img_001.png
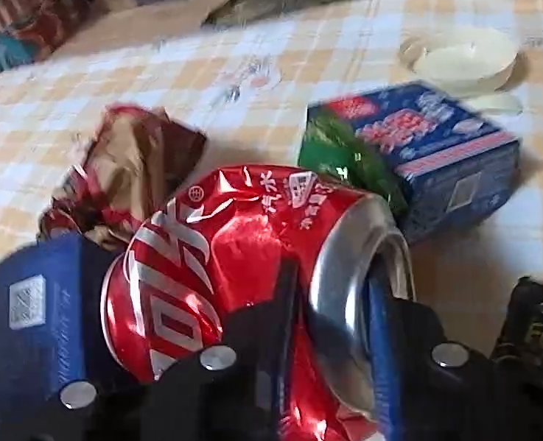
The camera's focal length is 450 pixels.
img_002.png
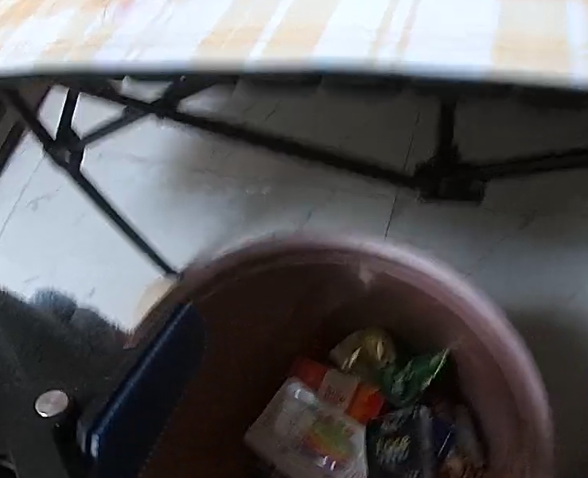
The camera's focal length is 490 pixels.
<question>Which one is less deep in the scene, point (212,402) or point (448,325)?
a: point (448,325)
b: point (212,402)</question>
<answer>a</answer>
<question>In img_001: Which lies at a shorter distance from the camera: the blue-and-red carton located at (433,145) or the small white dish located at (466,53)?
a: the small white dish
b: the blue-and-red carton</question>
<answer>b</answer>
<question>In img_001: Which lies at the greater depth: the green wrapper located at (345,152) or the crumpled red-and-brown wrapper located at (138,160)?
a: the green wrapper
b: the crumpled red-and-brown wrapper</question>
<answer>b</answer>
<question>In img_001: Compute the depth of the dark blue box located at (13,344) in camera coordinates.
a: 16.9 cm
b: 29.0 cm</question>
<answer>a</answer>
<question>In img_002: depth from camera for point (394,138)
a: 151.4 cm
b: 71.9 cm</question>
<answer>b</answer>
